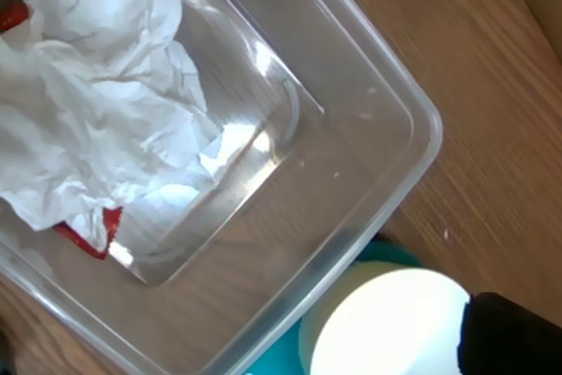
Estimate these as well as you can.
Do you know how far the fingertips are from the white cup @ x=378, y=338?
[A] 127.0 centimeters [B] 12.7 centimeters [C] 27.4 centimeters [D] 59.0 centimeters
C
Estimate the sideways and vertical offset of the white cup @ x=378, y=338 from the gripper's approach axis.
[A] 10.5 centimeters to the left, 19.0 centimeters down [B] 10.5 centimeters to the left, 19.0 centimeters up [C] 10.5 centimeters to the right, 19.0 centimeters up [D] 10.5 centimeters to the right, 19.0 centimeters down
D
